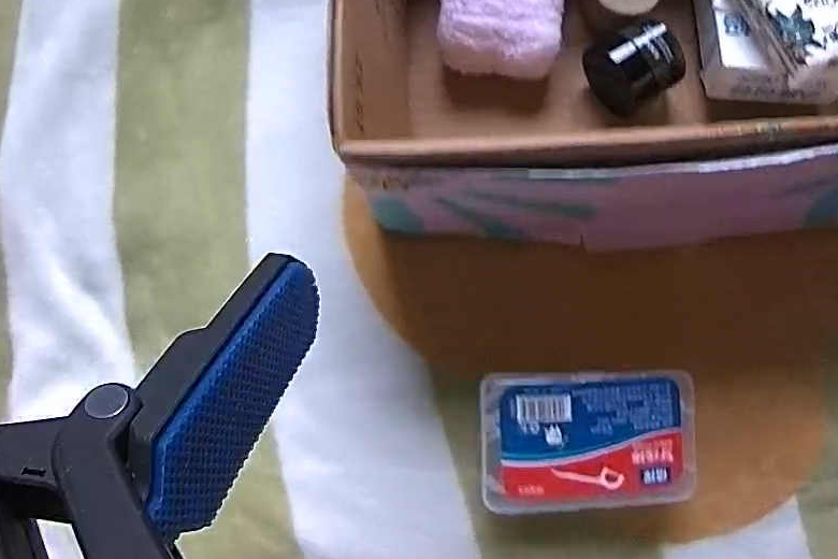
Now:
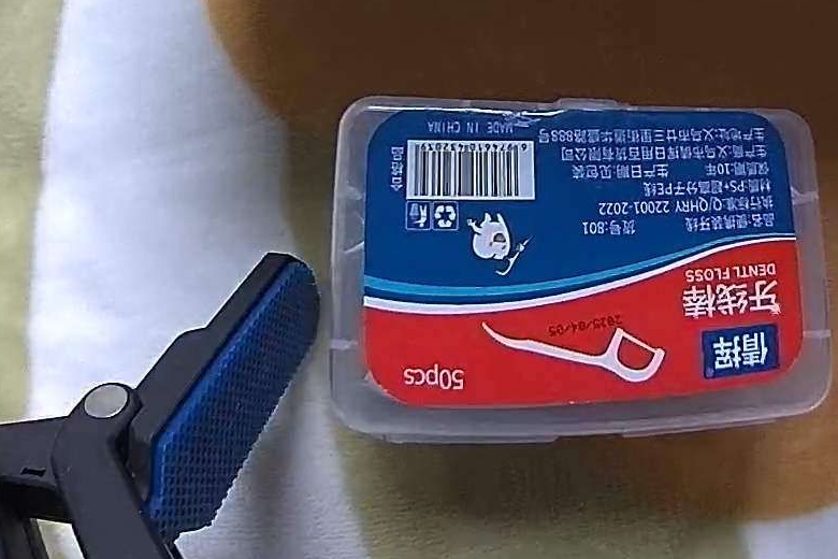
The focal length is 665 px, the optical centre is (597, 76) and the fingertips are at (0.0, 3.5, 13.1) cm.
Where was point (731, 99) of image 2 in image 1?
[657, 363]
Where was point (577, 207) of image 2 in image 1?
[588, 422]
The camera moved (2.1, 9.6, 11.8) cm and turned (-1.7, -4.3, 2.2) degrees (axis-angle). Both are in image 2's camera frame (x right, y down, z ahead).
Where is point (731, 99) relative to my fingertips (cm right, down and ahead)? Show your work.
Same point in image 1: (657, 363)
Lens distortion: too large to triangulate
Estimated depth ≈ 14.1 cm
Right of the camera = (x - centre x) × depth / focal length = (731 - 597) × 14.1 / 665 = 2.8 cm
Down from the camera = (y - centre y) × depth / focal length = (99 - 76) × 14.1 / 665 = 0.5 cm
Offset = (right, down, depth) - fingertips = (2.8, 0.5, 14.1) - (0.0, 3.5, 13.1) = (2.8, -3.0, 1.0) cm
Is that point where the fingertips would close? no
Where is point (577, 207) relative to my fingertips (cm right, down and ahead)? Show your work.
Same point in image 1: (588, 422)
Lens distortion: too large to triangulate
Estimated depth ≈ 9.8 cm
Right of the camera = (x - centre x) × depth / focal length = (577 - 597) × 9.8 / 665 = -0.3 cm
Down from the camera = (y - centre y) × depth / focal length = (207 - 76) × 9.8 / 665 = 1.9 cm
Offset = (right, down, depth) - fingertips = (-0.3, 1.9, 9.8) - (0.0, 3.5, 13.1) = (-0.3, -1.6, -3.3) cm
Is that point where the fingertips would close? no
